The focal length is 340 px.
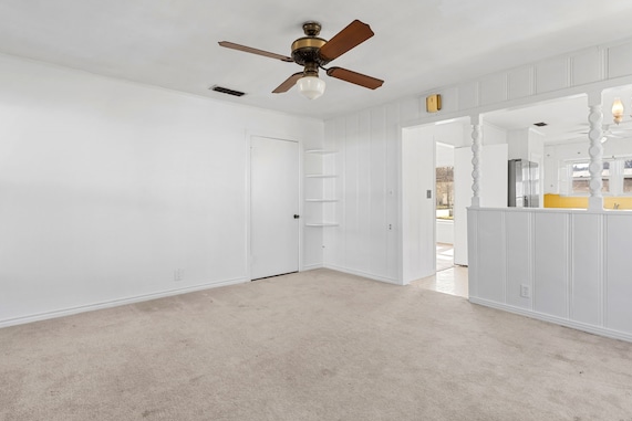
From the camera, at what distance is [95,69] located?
12.0ft

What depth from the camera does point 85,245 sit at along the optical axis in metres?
3.78

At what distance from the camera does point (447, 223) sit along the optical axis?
26.7ft

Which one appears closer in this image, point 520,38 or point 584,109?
point 520,38

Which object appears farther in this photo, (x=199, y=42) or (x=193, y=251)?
(x=193, y=251)

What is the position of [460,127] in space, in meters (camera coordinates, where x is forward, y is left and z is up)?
(5.92, -2.56, 1.46)

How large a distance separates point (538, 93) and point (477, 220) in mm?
1441

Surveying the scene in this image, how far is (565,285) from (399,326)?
1639 millimetres

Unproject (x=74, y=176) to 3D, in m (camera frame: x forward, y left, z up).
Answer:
(3.71, 2.55, 0.36)

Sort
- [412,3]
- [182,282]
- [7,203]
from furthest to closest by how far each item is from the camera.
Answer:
[182,282]
[7,203]
[412,3]

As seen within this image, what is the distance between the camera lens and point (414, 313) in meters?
3.57

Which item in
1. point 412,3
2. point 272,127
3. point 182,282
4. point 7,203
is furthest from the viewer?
point 272,127

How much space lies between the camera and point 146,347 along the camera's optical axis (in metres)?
2.87

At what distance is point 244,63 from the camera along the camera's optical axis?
3.46m

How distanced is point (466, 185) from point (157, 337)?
204 inches

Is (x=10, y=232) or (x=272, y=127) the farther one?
(x=272, y=127)

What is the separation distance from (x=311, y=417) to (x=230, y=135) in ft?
12.7

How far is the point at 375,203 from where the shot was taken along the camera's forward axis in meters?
5.09

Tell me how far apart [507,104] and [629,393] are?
8.96ft

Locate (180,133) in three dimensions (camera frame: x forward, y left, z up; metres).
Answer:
(4.44, 1.72, 0.99)

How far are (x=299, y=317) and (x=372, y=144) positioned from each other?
9.30 feet

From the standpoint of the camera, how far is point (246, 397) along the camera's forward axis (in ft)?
6.99

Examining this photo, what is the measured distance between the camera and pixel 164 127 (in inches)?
170
